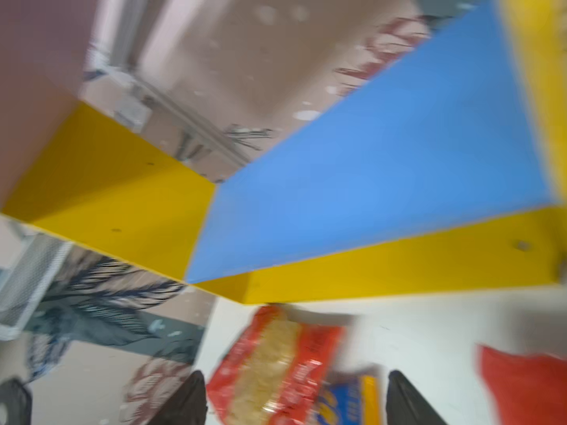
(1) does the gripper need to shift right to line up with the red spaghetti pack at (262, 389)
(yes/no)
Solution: no
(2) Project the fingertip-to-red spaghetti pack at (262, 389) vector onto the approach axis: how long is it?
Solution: Something like 159 mm.
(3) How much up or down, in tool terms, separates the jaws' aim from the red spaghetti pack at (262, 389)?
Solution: Move 233 mm down.
